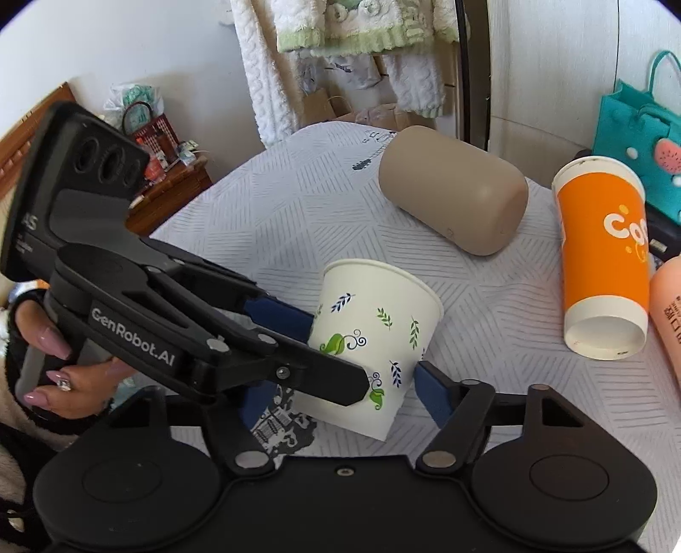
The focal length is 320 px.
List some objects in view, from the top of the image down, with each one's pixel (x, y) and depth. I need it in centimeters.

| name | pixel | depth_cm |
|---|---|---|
| clear plastic bag | [360, 72] | 102.0 |
| clear plastic bag | [311, 76] | 116.3 |
| clear plastic bag | [122, 96] | 77.2 |
| red basket | [147, 133] | 89.9 |
| wooden nightstand | [182, 184] | 92.1 |
| beige cup | [475, 198] | 18.8 |

